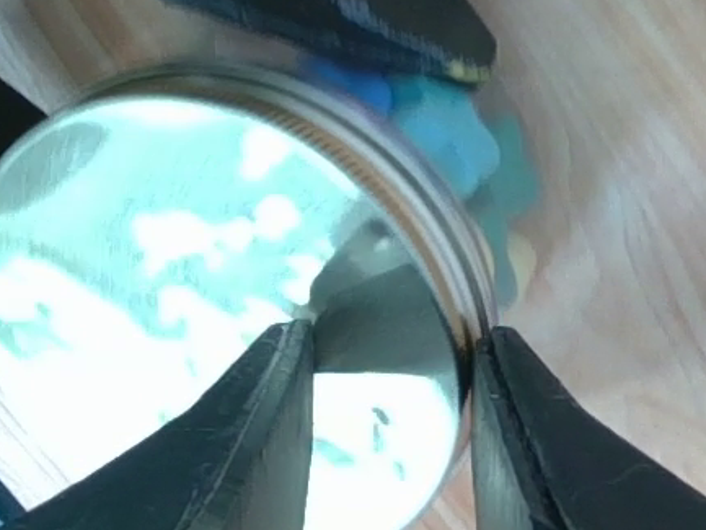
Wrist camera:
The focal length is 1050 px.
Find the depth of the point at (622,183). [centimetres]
19.6 cm.

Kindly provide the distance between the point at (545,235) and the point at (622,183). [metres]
0.019 m.

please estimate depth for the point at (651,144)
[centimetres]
19.0 cm.

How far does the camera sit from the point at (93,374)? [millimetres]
167 mm.

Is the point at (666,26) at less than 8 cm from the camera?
No.

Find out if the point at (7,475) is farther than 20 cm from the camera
Yes.

